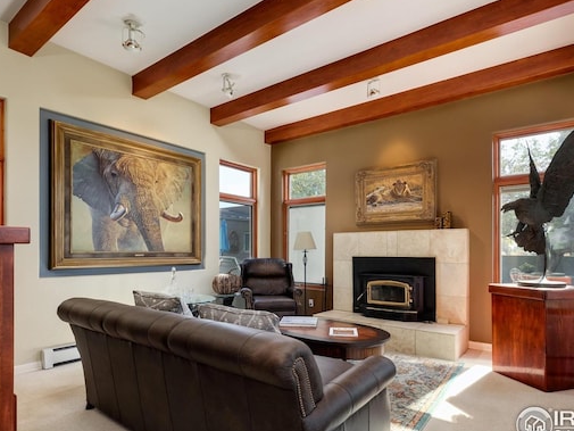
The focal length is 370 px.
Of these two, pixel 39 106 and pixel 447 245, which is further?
pixel 447 245

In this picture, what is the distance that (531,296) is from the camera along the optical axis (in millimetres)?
3191

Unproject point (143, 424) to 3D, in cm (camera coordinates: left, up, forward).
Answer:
(86, -125, 222)

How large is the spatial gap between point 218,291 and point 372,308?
2089 millimetres

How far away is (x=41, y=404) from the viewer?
9.21 ft

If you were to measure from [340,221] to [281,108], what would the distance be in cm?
192

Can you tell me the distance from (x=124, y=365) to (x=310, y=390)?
4.36 ft

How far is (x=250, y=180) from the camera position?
6392 millimetres

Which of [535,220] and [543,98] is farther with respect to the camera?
[543,98]

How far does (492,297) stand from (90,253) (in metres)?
4.20

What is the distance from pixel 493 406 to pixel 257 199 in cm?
449

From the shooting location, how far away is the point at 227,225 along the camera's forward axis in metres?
5.89

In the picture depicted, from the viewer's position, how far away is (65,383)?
3237mm

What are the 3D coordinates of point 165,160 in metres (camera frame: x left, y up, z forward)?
(1.57, 0.70, 4.84)

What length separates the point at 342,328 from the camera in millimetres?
3250

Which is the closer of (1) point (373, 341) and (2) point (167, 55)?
(1) point (373, 341)

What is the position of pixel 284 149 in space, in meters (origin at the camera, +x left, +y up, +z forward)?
(0.04, 1.15, 6.51)

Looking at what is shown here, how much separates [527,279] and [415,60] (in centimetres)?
237

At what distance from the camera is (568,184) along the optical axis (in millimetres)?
3108

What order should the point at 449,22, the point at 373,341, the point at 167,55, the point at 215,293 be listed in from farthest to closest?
the point at 215,293
the point at 167,55
the point at 449,22
the point at 373,341

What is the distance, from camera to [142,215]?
14.9 feet

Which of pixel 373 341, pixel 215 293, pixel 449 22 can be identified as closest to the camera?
pixel 373 341

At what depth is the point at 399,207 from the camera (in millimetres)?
5098
